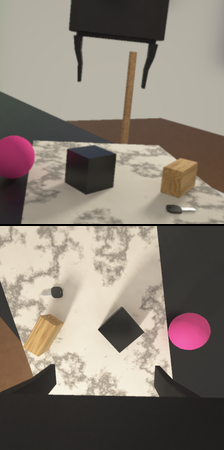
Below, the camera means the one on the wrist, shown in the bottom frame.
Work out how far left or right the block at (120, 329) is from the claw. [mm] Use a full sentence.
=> Measured sideways from the fingers, the position of the block at (120, 329) is 19 millimetres right.
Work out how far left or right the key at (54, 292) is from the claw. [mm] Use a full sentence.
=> Measured sideways from the fingers, the position of the key at (54, 292) is 107 millimetres left.
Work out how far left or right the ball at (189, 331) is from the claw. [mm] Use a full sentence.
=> Measured sideways from the fingers, the position of the ball at (189, 331) is 129 millimetres right.
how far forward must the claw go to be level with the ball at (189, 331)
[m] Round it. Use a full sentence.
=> The along-axis distance from the fingertips to the ball at (189, 331) works out to 0.10 metres.
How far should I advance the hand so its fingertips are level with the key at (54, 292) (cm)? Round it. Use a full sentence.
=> Moving straight along its axis, the tool tip reaches the level of the key at (54, 292) after 15 centimetres.
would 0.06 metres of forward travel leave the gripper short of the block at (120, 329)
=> Yes.
